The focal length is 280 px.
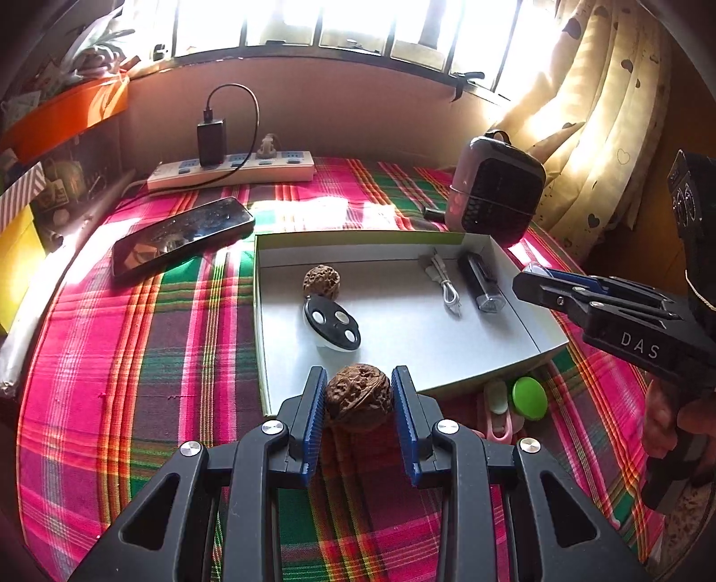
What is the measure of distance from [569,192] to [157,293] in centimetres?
89.8

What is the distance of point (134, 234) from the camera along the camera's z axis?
21.9 centimetres

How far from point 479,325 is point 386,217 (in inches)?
6.77

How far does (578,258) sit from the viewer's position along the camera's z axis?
2.396 feet

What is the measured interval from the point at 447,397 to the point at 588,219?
35.39 inches

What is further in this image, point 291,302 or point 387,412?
point 291,302

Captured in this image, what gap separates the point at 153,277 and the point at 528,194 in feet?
1.330

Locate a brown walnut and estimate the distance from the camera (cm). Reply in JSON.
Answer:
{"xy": [358, 396], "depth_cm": 10.3}

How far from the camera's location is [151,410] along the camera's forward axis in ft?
0.426

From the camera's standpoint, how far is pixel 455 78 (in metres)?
0.409

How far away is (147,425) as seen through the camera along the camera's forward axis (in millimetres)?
122

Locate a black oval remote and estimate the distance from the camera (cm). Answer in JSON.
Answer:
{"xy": [332, 323], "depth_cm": 17.5}

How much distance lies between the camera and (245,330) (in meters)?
0.185

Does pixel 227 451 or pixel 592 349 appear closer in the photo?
pixel 227 451

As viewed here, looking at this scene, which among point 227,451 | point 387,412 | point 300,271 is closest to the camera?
point 227,451

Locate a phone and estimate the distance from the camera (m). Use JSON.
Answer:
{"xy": [179, 235], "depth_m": 0.226}

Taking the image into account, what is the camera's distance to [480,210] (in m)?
0.283

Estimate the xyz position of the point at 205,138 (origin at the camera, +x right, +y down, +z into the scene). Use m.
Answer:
(-0.209, -0.228, 0.286)

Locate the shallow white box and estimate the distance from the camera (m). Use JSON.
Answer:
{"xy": [403, 323], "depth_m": 0.212}

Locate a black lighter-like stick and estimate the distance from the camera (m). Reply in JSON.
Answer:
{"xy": [481, 282], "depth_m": 0.235}

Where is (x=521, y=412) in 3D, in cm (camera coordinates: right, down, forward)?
(10.2, 6.8, 14.1)

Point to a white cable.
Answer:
(445,284)

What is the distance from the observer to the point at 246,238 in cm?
25.2
